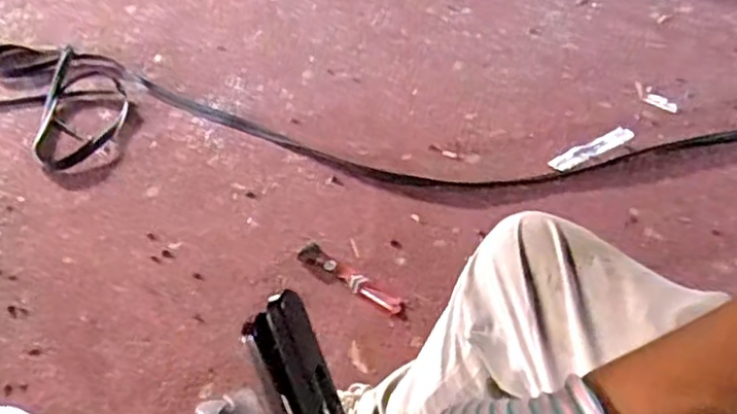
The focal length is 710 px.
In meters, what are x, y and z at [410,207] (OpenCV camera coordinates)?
(0.090, 0.003, 1.530)

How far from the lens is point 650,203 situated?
5.036 ft

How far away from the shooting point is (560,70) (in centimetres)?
193.5

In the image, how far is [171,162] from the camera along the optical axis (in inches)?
66.18

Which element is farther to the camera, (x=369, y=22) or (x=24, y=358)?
(x=369, y=22)

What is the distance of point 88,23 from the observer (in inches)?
85.68

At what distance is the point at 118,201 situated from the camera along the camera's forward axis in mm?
1595

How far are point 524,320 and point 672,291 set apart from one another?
5.02 inches

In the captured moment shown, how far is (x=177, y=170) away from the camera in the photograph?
1658 millimetres

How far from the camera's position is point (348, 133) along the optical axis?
1.70 m

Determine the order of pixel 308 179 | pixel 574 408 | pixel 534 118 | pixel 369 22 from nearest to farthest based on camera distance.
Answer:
pixel 574 408 → pixel 308 179 → pixel 534 118 → pixel 369 22

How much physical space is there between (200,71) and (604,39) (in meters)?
1.13

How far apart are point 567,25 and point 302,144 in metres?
0.93

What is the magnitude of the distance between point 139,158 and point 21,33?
0.78 meters

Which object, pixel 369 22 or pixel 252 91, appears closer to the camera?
pixel 252 91

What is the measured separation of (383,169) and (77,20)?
116.4 centimetres

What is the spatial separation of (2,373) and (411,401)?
790mm

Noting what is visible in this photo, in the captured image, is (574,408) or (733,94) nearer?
(574,408)

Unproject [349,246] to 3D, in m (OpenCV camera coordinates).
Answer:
(-0.039, 0.083, 1.451)

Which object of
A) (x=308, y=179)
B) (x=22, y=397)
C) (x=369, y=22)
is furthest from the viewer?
(x=369, y=22)

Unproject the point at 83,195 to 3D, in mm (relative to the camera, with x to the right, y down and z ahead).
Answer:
(-629, -24, 1589)

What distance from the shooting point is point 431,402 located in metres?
0.85

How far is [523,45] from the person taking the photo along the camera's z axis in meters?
2.03
